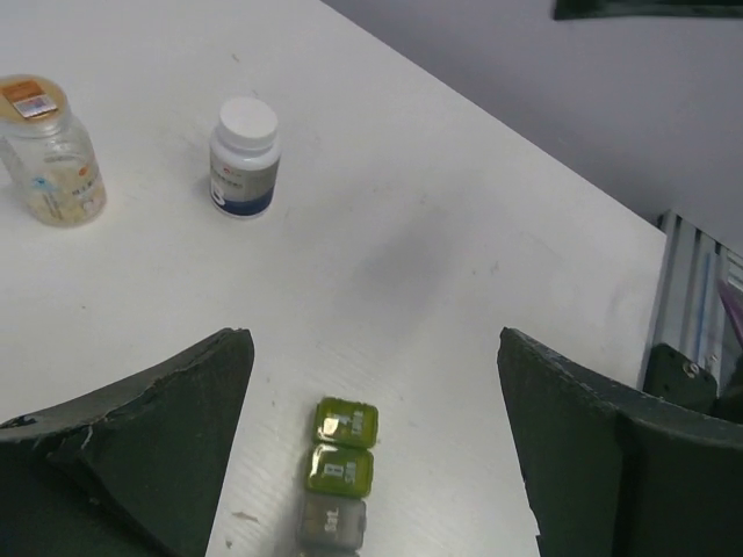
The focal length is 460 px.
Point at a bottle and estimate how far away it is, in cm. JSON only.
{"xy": [48, 156], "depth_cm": 27.0}
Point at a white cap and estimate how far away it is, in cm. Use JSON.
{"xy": [249, 122], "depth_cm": 30.7}
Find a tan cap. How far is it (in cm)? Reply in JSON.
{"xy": [31, 99], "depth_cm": 25.5}
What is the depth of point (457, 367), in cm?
36.8
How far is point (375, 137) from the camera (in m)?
0.461
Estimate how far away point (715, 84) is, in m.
0.458
